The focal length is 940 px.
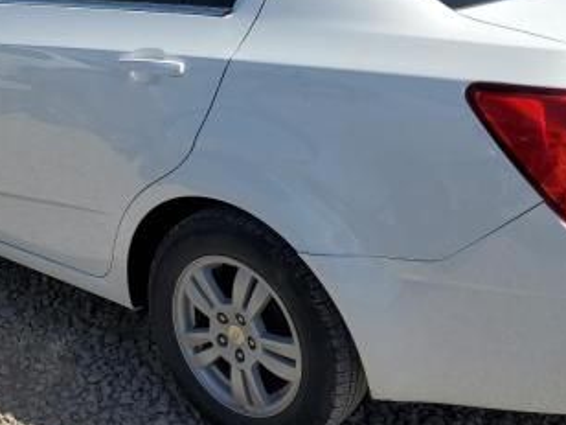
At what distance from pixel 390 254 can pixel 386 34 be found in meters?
0.52

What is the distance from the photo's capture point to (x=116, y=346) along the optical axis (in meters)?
3.30

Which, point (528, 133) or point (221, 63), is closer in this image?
point (528, 133)

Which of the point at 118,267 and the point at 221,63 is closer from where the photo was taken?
the point at 221,63

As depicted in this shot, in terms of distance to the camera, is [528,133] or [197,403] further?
[197,403]

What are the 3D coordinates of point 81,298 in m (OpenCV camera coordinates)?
(-0.77, 0.33, 3.60)

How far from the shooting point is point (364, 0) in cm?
228

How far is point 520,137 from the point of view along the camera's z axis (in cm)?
202

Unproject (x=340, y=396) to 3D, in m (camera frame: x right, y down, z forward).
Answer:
(0.15, 0.47, 2.48)

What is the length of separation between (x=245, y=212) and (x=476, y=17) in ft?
2.48

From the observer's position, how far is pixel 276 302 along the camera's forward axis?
2528 mm

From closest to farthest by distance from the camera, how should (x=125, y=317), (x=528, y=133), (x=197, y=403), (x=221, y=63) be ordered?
(x=528, y=133) < (x=221, y=63) < (x=197, y=403) < (x=125, y=317)

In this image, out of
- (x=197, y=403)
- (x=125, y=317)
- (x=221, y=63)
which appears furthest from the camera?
(x=125, y=317)

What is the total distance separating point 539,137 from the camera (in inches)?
78.9

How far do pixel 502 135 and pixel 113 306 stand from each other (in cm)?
196

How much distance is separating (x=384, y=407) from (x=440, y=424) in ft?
0.57

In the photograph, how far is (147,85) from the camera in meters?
2.53

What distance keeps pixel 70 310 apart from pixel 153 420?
0.77 meters

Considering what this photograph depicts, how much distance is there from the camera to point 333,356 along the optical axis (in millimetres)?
2413

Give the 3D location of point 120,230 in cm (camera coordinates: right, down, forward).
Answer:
(-48, 5, 276)

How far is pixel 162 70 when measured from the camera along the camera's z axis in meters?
2.49

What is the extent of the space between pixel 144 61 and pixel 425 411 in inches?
53.2

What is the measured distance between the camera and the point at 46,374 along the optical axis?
3.14m
